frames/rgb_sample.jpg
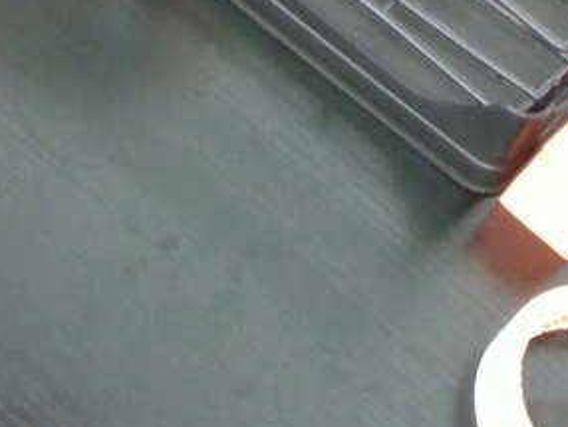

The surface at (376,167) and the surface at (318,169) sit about 0.025 m from each other.
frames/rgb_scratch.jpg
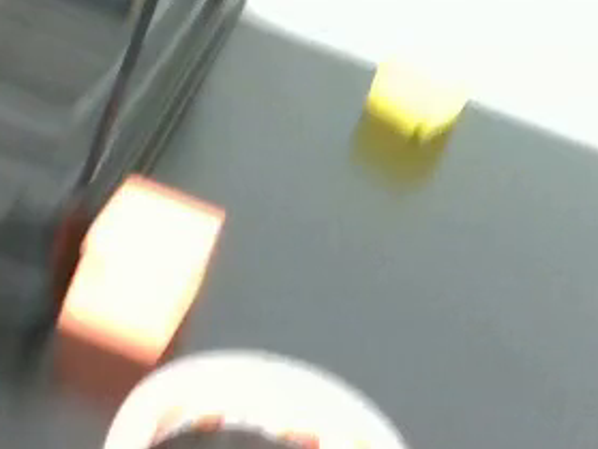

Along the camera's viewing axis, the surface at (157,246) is 0.443 m out.
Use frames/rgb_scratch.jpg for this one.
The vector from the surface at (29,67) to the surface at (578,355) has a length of 0.259 m.
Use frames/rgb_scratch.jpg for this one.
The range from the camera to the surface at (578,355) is 0.534 m.
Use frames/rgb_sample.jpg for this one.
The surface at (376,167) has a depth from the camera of 0.484 m.
